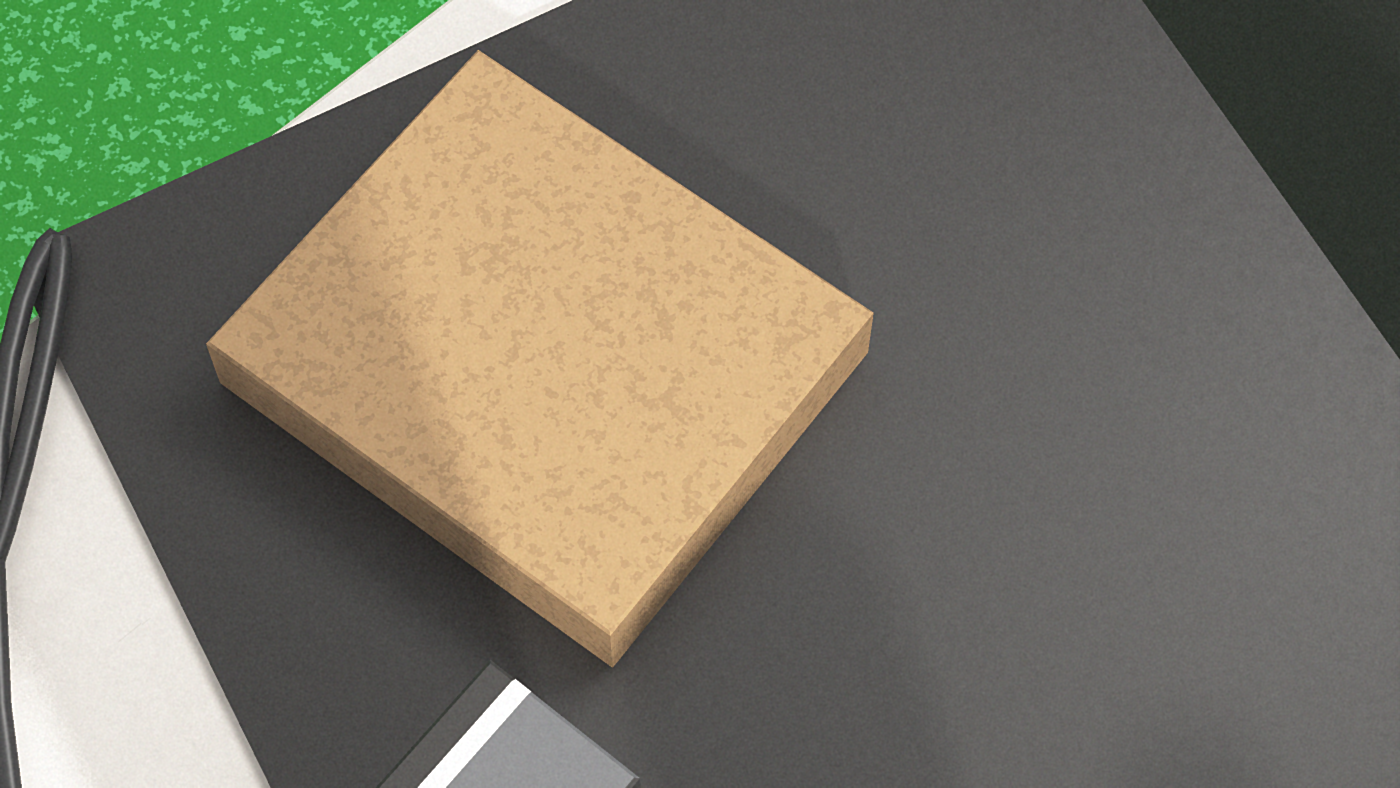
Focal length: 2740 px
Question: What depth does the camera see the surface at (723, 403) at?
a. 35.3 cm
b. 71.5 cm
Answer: b

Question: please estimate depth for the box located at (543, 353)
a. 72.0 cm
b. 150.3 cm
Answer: a

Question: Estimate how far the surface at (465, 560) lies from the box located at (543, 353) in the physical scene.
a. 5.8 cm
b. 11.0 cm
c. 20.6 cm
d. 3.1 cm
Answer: a

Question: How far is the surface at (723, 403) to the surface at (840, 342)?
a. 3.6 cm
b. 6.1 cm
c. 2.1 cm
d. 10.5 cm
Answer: a

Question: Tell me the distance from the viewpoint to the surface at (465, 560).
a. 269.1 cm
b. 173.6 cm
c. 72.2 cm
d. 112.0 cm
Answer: c

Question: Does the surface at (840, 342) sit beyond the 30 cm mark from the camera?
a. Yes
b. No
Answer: a

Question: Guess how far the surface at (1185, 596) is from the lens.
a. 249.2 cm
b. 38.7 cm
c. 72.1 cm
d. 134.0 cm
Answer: c

